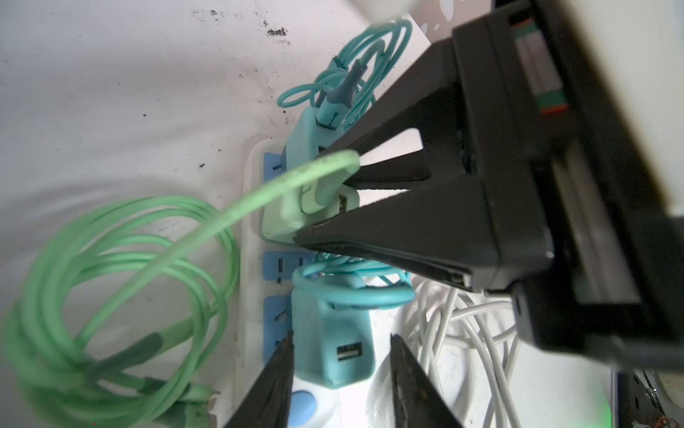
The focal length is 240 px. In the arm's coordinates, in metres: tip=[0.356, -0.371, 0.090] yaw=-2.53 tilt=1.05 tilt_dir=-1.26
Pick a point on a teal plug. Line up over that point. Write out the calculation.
Teal plug: at (333, 333)
Where the gripper would land: (329, 345)
Offset right in the image ≈ 0.001 m
Offset up in the image ≈ 0.005 m
Image right, in the arm's axes = (cos(yaw), sin(yaw)) = (cos(-2.53), sin(-2.53)) = (-0.819, -0.574)
Image up, in the arm's axes = (-sin(yaw), cos(yaw)) = (0.574, -0.819)
Move = offset right × image right + offset up × image up = 0.001 × (-0.819, -0.574) + 0.005 × (0.574, -0.819) = (0.002, -0.005) m
Target = tip + move = (0.356, -0.371) + (0.002, -0.005) = (0.358, -0.376) m
Distance to move = √(0.002² + (-0.005)²) = 0.005 m
Lined up before the move (within 0.02 m)? 0.005 < 0.02, so yes
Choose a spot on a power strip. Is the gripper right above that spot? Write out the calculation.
Power strip: at (252, 259)
Where the gripper would land: (329, 345)
Offset right in the image ≈ -0.031 m
Offset up in the image ≈ 0.044 m
Image right, in the arm's axes = (cos(yaw), sin(yaw)) = (cos(-2.53), sin(-2.53)) = (-0.819, -0.574)
Image up, in the arm's axes = (-sin(yaw), cos(yaw)) = (0.574, -0.819)
Move = offset right × image right + offset up × image up = -0.031 × (-0.819, -0.574) + 0.044 × (0.574, -0.819) = (0.051, -0.018) m
Target = tip + move = (0.356, -0.371) + (0.051, -0.018) = (0.407, -0.389) m
Distance to move = √(0.051² + (-0.018)²) = 0.054 m
Lined up (within 0.02 m)? 0.054 ≥ 0.02, so no
